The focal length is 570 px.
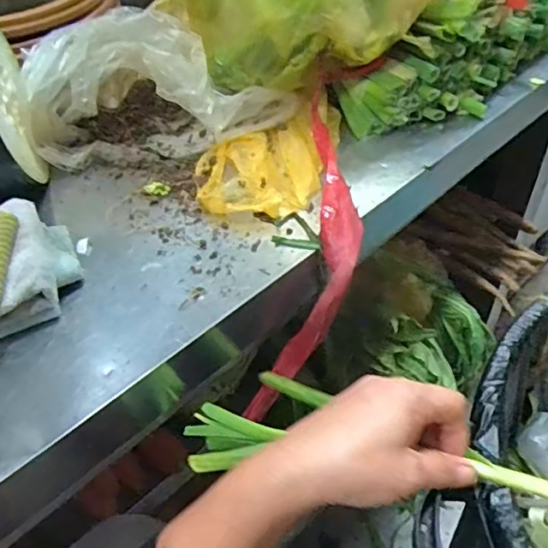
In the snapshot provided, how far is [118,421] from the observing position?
0.421m

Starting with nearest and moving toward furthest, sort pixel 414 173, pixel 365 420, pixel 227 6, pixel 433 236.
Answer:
pixel 365 420 < pixel 414 173 < pixel 227 6 < pixel 433 236

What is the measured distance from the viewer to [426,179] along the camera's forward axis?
621 millimetres

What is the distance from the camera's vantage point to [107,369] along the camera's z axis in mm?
429

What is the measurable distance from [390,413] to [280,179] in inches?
12.73

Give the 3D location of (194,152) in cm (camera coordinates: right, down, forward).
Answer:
(-8.9, -13.4, 64.4)

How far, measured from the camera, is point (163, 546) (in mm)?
323

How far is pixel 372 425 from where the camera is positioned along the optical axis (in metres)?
0.322

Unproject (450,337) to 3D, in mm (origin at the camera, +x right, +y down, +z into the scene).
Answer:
(246, 91, 810)

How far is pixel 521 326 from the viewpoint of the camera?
523 mm

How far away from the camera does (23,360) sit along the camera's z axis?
0.440 meters

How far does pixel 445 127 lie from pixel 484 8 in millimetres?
122

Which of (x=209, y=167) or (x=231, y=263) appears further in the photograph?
(x=209, y=167)

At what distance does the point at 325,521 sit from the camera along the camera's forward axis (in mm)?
1104

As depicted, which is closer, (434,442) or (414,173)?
(434,442)

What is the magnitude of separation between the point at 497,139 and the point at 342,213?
31.1 cm

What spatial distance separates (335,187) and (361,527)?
81.7 centimetres

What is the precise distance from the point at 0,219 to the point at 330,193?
0.294 metres

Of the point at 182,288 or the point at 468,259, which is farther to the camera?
the point at 468,259

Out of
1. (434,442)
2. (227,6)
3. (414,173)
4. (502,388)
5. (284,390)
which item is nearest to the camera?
(434,442)

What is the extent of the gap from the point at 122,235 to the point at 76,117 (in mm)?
165

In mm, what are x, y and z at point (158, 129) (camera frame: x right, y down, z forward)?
(-137, -169, 683)

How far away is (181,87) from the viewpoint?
0.617 meters
